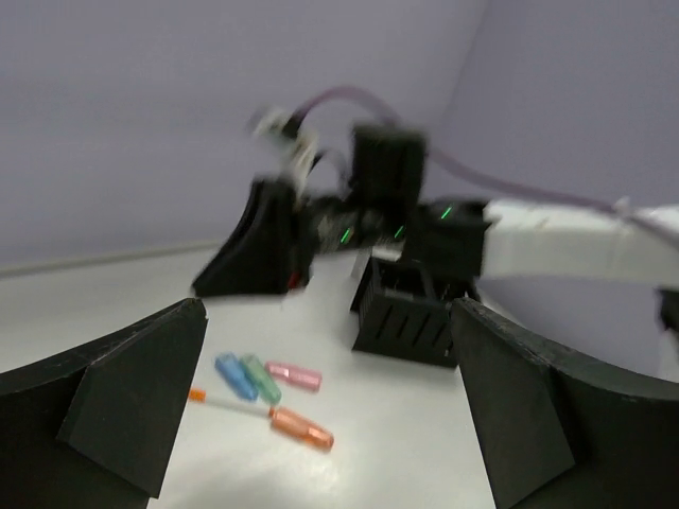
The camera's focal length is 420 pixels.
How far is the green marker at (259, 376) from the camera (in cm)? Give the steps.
Actual span ≈ 8.4 cm
Edges: (246, 355), (277, 403)
Apparent span = √((277 - 246)² + (403 - 355)²) = 57 px
Distance = focal length · actual span / apparent span = 420 · 8.4 / 57 = 61.9 cm
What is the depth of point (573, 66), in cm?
77.5
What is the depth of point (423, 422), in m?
0.61
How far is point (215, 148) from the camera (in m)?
0.74
